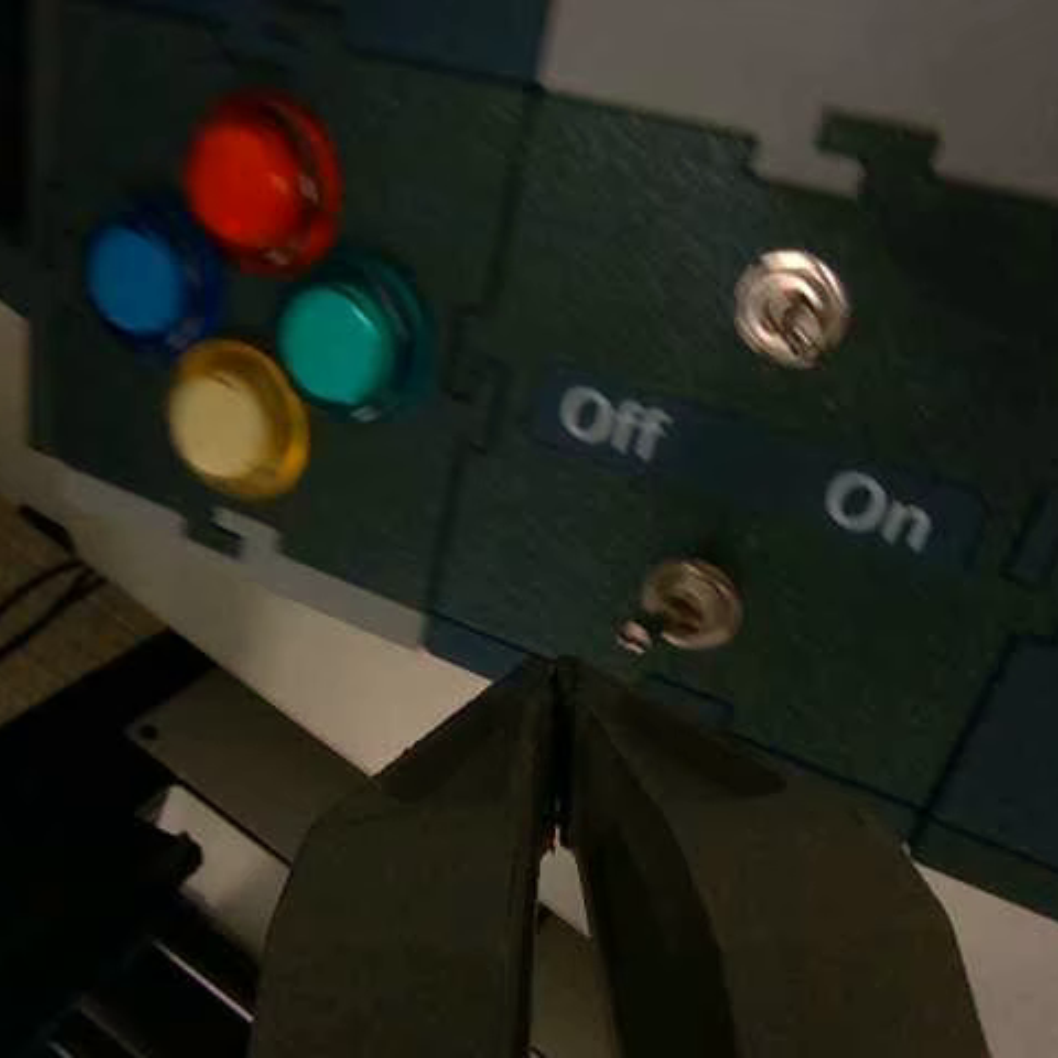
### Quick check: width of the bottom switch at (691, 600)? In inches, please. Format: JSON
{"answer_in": 0.7}

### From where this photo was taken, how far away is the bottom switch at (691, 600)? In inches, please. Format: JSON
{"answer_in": 6.6}

